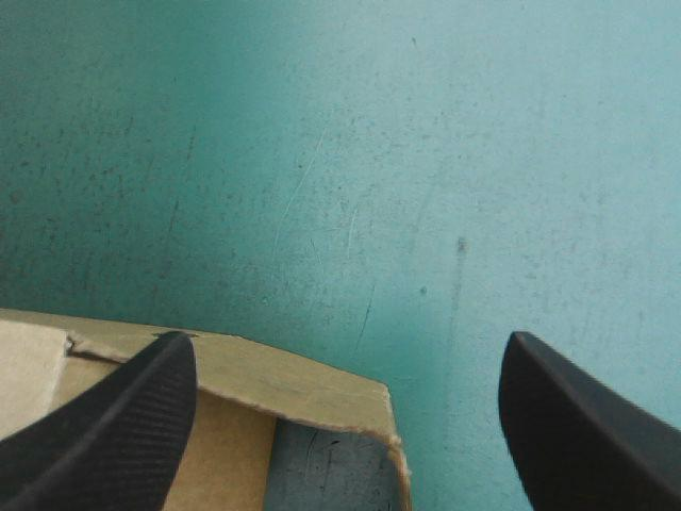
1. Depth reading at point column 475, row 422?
Approximately 0.318 m
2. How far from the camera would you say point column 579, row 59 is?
Approximately 0.350 m
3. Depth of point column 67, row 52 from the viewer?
Approximately 0.387 m
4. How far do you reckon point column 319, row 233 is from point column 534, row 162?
Approximately 0.146 m
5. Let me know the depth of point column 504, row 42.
Approximately 0.357 m
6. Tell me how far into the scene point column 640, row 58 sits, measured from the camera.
Approximately 0.346 m
